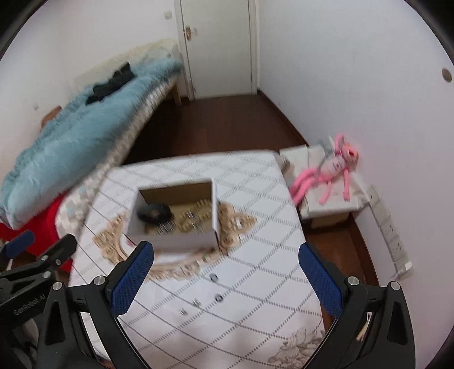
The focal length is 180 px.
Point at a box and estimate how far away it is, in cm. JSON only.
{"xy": [180, 197], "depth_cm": 38.8}
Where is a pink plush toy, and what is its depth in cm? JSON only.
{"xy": [346, 155], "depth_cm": 63.9}
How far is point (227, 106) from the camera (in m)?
1.841
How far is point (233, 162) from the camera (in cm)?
49.7
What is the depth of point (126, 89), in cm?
83.6
